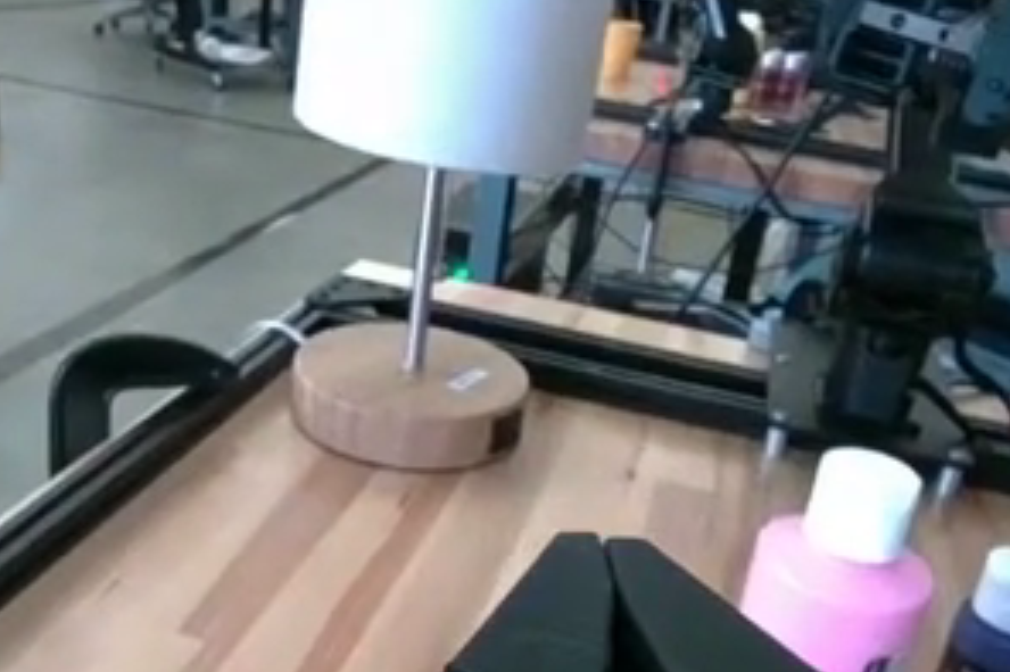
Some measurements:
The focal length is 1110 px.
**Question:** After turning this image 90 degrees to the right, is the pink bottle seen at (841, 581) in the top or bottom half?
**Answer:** Bottom

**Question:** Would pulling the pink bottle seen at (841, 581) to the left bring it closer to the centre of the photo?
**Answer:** Yes

